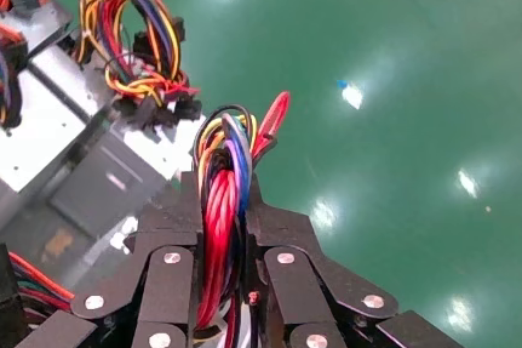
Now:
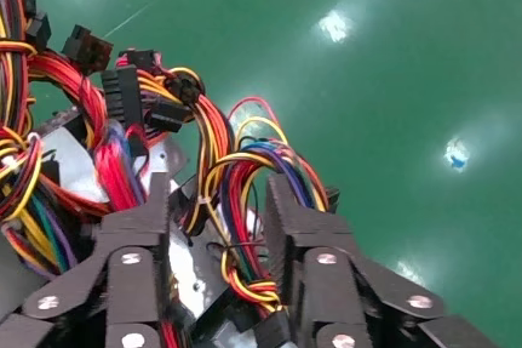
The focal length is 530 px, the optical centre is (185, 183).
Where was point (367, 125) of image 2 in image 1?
[265, 66]
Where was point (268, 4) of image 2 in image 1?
out of view
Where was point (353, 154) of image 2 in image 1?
[255, 93]
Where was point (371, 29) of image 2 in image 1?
out of view
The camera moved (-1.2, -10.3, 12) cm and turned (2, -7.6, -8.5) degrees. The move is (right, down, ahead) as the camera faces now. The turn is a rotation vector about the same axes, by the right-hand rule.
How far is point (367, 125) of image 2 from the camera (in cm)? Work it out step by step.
In image 1: (265, 66)
Lens distortion: small
Without the rotation = (265, 66) rotated by (-2, 7.6, 8.5) degrees = (353, 101)
Parallax in y = 101 - 125 = -24 px
Pixels from centre = 101 - 183 = -82 px
Depth = (focal length * move down - pixels from centre * move ahead) / parallax = (530 * (-10.3) - (-82) * 12) / (-24) = (-5459 - (-984)) / (-24) = -4475 / (-24) = 186.5 cm
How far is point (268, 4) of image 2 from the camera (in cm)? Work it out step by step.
In image 1: out of view, so can't triangulate
Depth ~ 191.9 cm
